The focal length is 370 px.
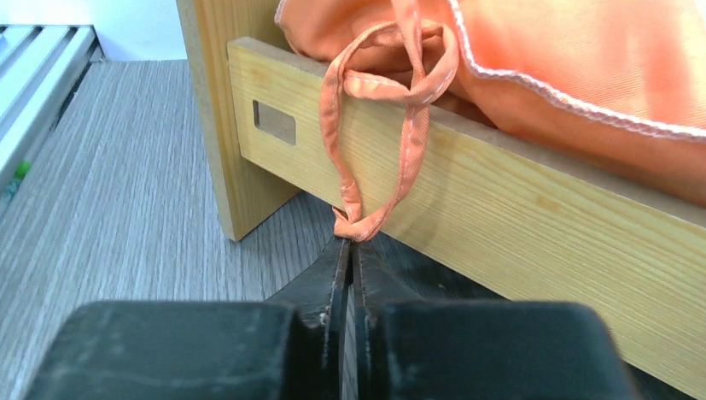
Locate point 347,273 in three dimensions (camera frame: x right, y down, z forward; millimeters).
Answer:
(-2, 22, 113)

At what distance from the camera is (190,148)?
0.248m

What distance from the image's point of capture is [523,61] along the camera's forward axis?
86 millimetres

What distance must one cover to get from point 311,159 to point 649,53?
0.333 feet

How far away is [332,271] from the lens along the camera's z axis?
0.100m

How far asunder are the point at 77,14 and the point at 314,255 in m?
0.373

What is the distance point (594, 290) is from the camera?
0.101 metres

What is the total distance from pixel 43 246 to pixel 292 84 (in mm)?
161

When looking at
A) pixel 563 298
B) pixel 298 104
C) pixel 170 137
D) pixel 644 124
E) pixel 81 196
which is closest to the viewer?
pixel 644 124

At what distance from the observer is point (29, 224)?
0.638 feet

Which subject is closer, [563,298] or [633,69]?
[633,69]

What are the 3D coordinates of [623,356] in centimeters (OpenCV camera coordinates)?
(8.0, 4.6, 10.7)

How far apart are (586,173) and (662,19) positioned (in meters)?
0.035

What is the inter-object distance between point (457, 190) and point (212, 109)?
3.78 inches

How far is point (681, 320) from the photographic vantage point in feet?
0.300

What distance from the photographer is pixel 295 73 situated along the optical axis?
121mm

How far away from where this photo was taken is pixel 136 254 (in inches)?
7.32

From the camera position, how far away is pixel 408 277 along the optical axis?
18.8cm

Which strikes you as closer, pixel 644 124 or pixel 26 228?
pixel 644 124

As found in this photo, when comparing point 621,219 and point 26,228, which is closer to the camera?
point 621,219

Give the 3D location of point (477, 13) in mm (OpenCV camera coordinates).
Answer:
(30, -45, 88)

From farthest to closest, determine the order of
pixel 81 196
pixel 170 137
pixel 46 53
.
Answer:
pixel 46 53 > pixel 170 137 > pixel 81 196

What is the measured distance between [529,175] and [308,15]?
8.5 cm
